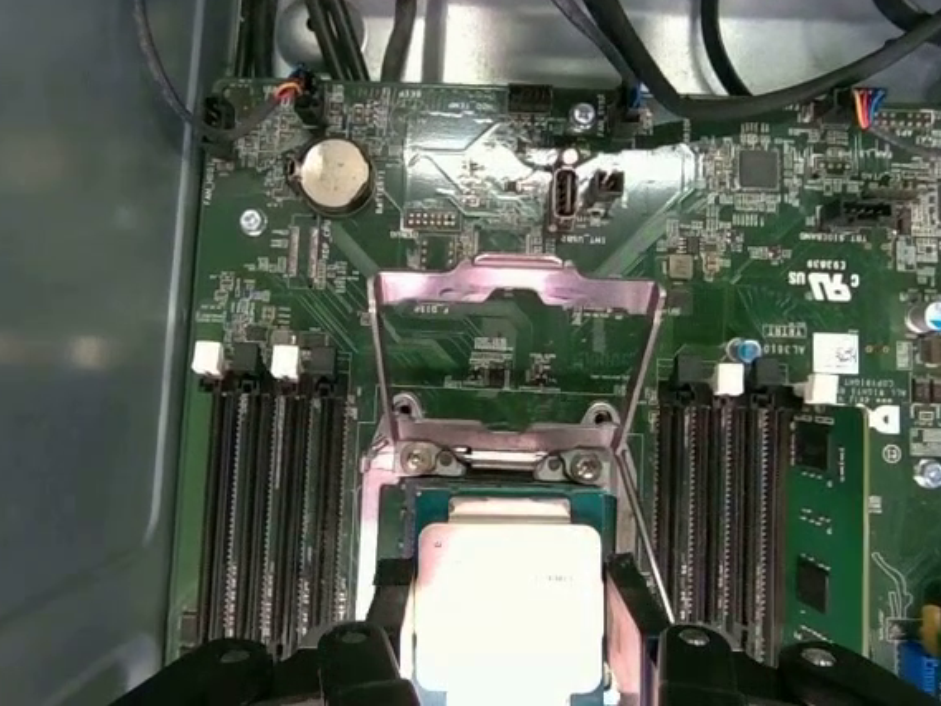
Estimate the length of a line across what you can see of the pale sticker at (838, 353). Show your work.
Real size ≈ 1.3 cm
Edge pixels: (812, 353), (859, 353)
Size in pixels = 859 − 812 = 47 px
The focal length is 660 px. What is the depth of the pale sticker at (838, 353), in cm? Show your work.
Distance from the camera = focal length × real size ÷ size in pixels = 660 × 1.3 ÷ 47 = 18.3 cm
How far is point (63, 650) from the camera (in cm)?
14.0
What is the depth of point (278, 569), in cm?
17.9
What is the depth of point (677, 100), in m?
0.17
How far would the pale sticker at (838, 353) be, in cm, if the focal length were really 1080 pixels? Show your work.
Distance from the camera = focal length × real size ÷ size in pixels = 1080 × 1.3 ÷ 47 = 29.9 cm
